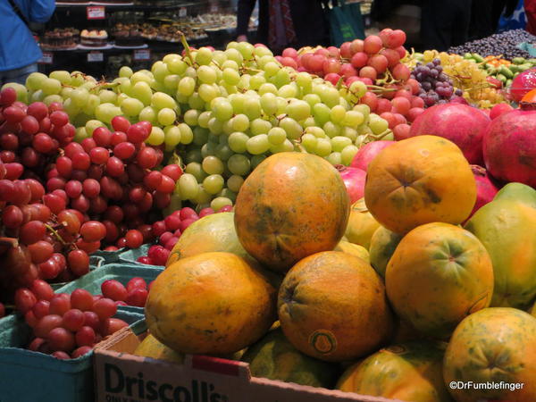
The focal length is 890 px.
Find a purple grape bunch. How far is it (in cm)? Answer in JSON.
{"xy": [434, 83], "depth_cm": 184.5}
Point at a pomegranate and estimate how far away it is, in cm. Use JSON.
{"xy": [455, 128], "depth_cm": 107.2}
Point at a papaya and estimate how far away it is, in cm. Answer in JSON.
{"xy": [210, 305], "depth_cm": 84.0}
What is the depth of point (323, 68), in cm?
176.0
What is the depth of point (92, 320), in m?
1.011
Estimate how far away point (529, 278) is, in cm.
85.5
